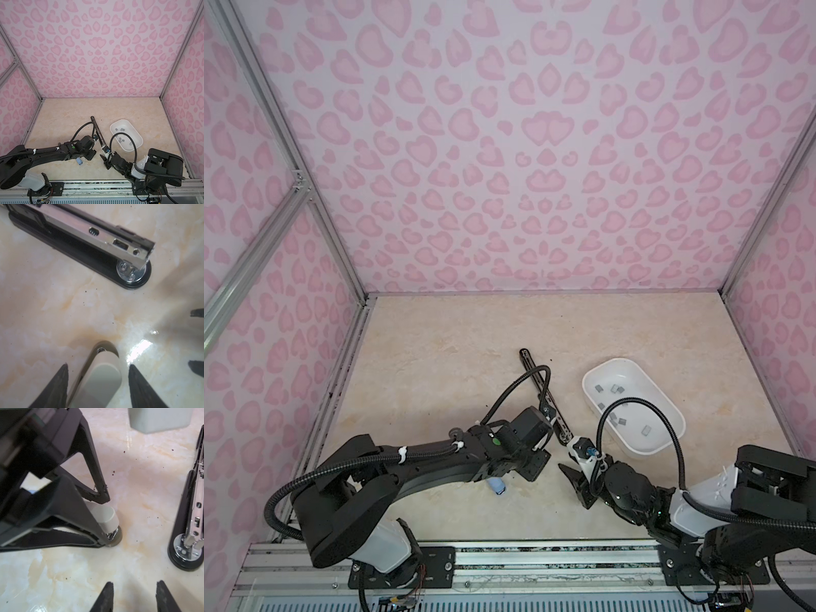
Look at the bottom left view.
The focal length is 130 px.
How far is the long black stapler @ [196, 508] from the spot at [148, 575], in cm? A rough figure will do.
Around 8 centimeters.
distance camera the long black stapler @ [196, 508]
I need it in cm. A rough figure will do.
12 centimeters or so.
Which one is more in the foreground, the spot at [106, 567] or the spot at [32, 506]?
The spot at [32, 506] is closest.
